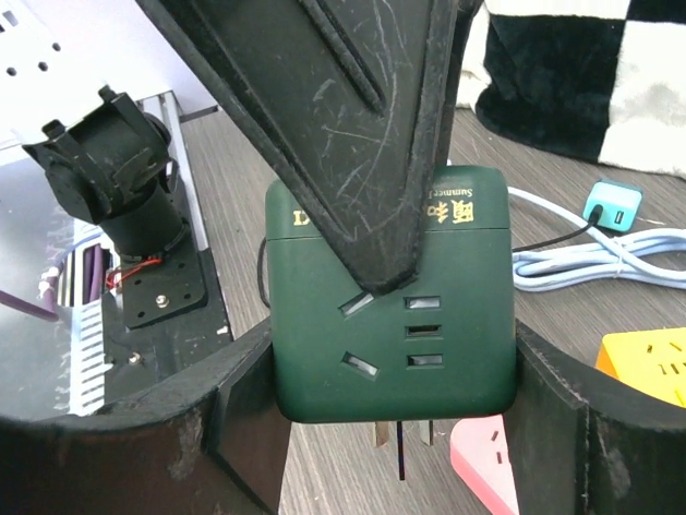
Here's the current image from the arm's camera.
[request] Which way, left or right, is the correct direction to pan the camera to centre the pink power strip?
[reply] Right.
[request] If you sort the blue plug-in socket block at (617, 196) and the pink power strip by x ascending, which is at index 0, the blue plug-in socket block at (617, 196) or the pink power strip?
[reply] The pink power strip.
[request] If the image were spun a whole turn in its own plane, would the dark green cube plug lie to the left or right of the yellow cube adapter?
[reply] Left.
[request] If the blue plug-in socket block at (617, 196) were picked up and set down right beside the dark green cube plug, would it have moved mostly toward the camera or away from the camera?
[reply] Toward the camera.
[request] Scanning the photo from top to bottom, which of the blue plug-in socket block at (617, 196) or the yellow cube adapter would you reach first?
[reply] The blue plug-in socket block.
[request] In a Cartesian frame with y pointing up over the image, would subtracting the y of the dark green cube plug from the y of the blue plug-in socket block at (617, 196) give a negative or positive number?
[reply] Positive.
